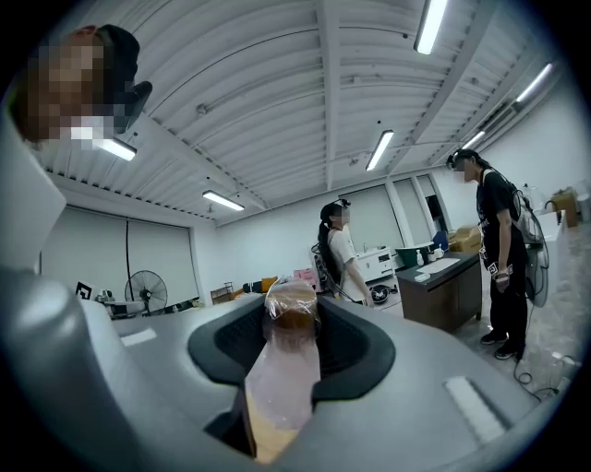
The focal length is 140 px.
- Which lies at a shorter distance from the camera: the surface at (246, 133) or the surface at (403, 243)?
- the surface at (246, 133)
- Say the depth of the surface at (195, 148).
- 1.57 meters
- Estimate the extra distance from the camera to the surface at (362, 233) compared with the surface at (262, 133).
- 2.10 meters
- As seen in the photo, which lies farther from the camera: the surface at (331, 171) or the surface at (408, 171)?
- the surface at (408, 171)
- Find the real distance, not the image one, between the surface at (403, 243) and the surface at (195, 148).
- 5.28 meters
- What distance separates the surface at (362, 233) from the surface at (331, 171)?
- 2.05 meters
